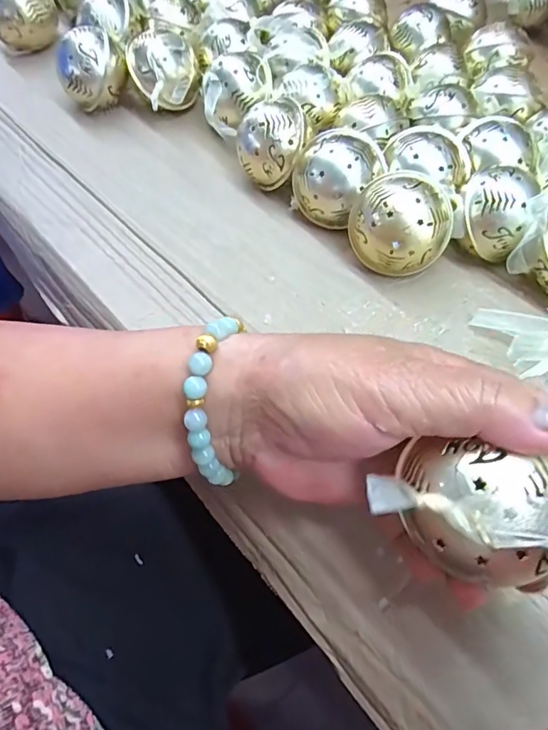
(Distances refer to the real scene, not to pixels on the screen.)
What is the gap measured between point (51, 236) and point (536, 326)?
31.5cm

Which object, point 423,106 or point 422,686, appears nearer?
point 422,686

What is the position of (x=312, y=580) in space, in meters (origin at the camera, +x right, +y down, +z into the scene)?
(0.018, 0.102, 0.234)

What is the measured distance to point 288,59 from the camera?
1.289 ft

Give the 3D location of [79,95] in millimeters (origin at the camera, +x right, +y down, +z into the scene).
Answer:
(-155, -215, 395)

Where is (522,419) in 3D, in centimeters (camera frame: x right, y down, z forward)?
(7.5, 1.6, 14.9)

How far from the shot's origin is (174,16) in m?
0.416

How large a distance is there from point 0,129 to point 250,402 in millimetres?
350

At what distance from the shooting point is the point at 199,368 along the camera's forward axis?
0.189 m

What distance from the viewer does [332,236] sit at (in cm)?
34.6

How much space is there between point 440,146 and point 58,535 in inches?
13.83

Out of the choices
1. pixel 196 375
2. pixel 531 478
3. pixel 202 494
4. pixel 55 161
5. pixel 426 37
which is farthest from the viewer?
pixel 426 37

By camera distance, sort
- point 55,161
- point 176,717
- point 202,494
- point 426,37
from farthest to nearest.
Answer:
point 426,37 > point 55,161 > point 176,717 > point 202,494

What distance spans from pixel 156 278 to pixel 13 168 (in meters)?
0.157

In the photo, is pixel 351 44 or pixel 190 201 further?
pixel 351 44

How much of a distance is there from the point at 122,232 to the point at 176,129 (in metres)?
0.136

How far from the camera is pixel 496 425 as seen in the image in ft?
0.498

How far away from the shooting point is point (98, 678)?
0.318 meters

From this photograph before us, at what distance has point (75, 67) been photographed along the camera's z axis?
14.98 inches

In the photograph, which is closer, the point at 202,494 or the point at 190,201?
the point at 202,494

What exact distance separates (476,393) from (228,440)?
9.8 cm

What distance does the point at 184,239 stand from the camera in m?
0.343

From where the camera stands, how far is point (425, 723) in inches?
7.99
